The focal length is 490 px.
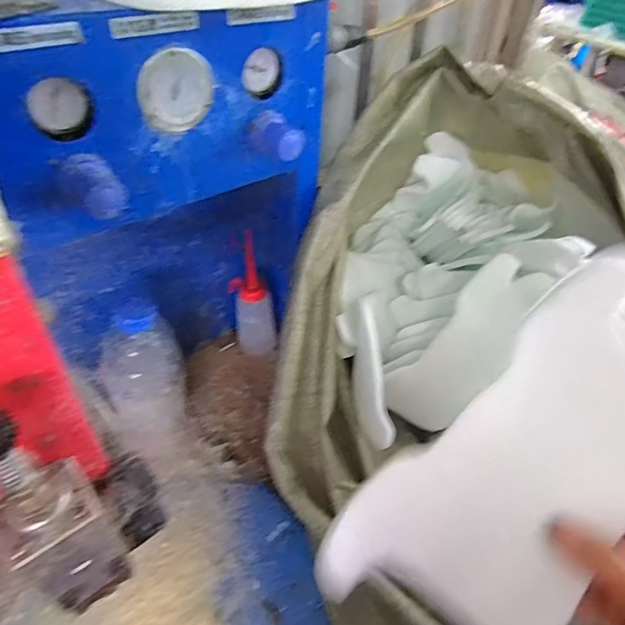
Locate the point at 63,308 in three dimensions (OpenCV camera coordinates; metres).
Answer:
(-0.263, -0.004, 0.522)

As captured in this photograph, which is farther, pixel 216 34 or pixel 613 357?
pixel 216 34

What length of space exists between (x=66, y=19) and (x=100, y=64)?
3.0cm

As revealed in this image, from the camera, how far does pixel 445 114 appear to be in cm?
62.7

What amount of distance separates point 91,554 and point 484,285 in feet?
1.55

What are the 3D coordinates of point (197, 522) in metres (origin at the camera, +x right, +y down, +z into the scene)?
(-0.121, 0.222, 0.516)

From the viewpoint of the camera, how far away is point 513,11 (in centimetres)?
78.7

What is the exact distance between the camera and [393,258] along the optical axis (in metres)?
0.70

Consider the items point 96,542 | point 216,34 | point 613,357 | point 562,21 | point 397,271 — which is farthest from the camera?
point 562,21

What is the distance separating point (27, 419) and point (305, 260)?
1.100ft

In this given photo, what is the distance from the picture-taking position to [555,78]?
1840mm

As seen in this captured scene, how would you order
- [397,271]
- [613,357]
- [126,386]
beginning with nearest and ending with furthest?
[613,357] < [126,386] < [397,271]

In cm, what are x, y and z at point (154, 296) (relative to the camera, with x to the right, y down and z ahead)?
(-19.4, -1.9, 60.6)

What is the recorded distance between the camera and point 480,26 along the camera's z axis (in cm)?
75.8

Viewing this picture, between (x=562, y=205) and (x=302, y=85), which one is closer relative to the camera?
(x=302, y=85)

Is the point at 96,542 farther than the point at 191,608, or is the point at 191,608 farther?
the point at 191,608

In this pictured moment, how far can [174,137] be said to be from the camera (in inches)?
15.22

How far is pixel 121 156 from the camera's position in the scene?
0.37 m

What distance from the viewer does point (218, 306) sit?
68.0 cm

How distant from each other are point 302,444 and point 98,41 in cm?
38.7

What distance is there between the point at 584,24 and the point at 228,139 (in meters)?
2.27

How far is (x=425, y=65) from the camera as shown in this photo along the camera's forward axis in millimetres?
546

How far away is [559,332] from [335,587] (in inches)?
7.97
